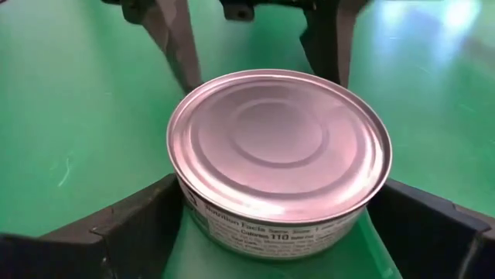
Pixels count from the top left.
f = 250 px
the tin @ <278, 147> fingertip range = 2.0 cm
